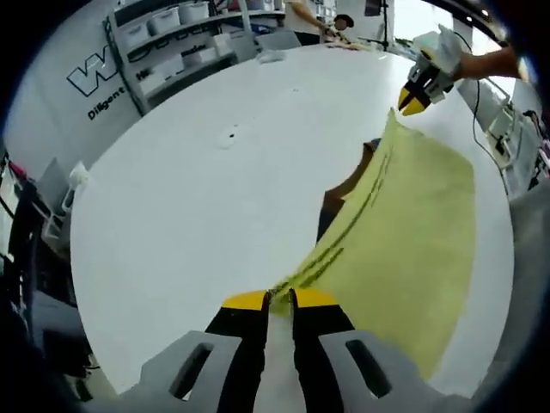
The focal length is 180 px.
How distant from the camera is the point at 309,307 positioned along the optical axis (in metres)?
0.083

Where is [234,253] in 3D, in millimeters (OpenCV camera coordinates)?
(-46, 50, 182)

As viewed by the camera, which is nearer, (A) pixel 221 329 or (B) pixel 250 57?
(A) pixel 221 329

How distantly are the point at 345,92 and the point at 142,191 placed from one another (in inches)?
19.76

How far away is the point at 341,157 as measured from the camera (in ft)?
0.788

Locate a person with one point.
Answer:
(311,18)

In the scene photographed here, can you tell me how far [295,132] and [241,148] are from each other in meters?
0.091

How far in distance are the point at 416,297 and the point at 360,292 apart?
0.065 m

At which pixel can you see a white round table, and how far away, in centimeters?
(198, 198), 23.2 centimeters

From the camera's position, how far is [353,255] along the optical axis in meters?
0.158

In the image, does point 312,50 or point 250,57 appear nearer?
point 312,50

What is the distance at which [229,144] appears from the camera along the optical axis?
0.955 ft

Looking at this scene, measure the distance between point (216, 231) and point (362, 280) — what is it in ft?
0.536

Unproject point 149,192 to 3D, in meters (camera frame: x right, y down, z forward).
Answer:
(-0.224, -0.023, 0.259)

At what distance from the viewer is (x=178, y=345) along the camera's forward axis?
0.047 meters

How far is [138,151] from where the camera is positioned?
1.186ft

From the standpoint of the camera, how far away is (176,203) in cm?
23.3

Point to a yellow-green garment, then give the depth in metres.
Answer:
(412,241), 0.155 metres

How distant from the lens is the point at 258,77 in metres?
0.520

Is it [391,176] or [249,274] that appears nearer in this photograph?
[249,274]
